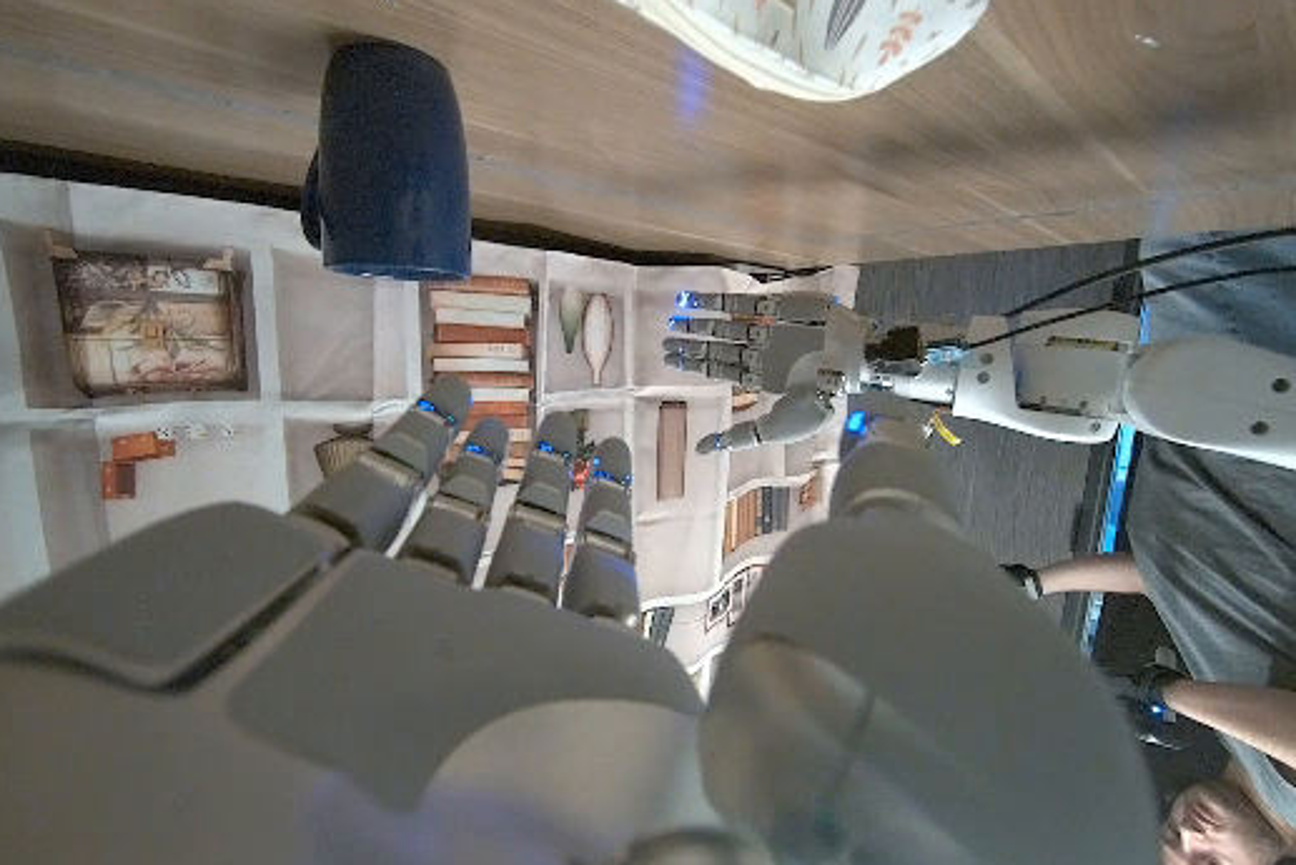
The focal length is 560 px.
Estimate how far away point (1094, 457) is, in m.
1.614
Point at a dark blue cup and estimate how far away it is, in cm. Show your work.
Location: (387, 216)
Endpoints: (312, 160), (465, 160)
Span in pixels = 465 - 312 = 153 px
Physical span: about 8.1 cm
Depth = focal length * physical span / span in pixels = 560 * 8.1 / 153 = 29.6 cm
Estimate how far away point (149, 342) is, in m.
0.522
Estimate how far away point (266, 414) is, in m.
0.591
